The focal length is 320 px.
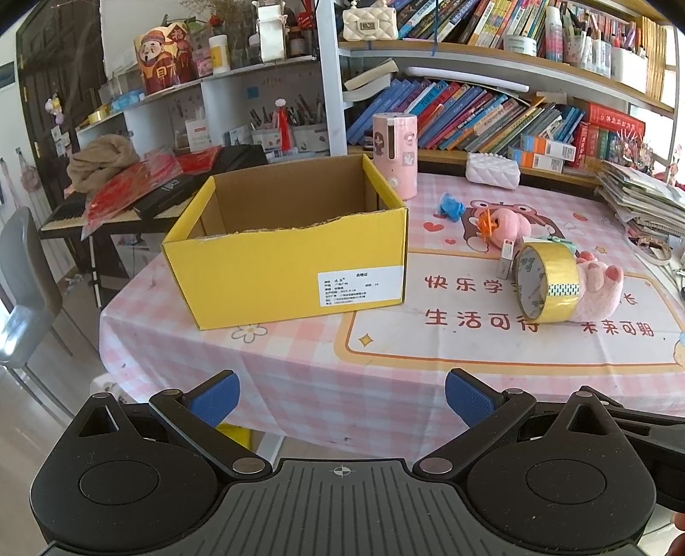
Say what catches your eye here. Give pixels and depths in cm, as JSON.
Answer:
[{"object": "yellow box", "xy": [283, 274], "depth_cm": 31.0}]

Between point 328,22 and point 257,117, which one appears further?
point 257,117

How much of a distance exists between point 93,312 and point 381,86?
200.1 centimetres

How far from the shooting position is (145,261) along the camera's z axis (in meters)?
1.245

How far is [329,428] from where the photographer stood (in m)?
0.369

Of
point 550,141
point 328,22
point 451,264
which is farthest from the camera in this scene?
point 550,141

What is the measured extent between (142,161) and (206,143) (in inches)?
9.64

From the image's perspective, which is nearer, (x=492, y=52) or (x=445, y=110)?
(x=492, y=52)

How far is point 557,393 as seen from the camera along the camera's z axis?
245 mm

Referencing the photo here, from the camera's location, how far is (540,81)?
0.656m

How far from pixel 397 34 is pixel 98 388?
1529mm

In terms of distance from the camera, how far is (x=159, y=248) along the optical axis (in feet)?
3.812

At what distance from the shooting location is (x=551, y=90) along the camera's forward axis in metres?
0.663

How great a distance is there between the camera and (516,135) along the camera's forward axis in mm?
657

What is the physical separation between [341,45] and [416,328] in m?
0.673

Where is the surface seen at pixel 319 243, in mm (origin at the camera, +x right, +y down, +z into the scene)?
(-23, -49, 295)

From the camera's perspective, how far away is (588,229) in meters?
0.488

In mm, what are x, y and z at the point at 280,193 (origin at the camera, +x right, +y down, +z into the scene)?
(-97, -157, 464)
